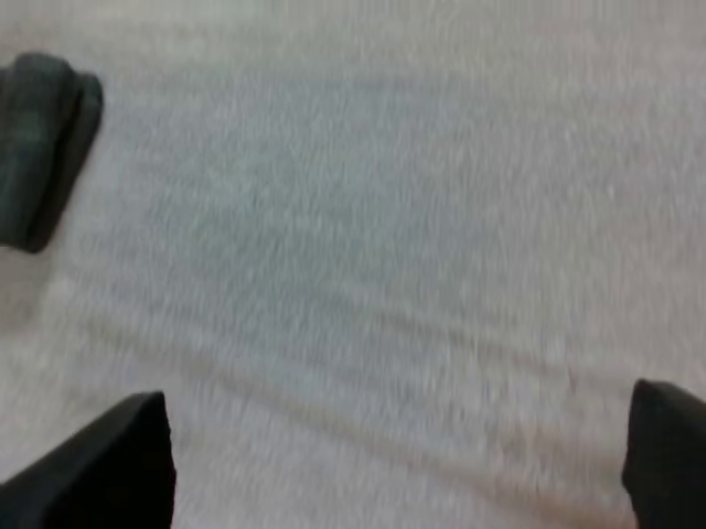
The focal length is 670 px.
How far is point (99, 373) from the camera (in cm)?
48.7
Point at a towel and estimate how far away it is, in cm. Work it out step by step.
Position in the image: (39, 139)
Endpoints: (51, 55), (51, 235)
Apparent size = 235 − 55 = 180 px
Actual size ≈ 14.7 cm
Distance = focal length × actual size ÷ apparent size = 670 × 14.7 ÷ 180 = 54.7 cm
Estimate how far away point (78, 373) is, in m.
0.492
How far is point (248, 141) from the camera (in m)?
0.530
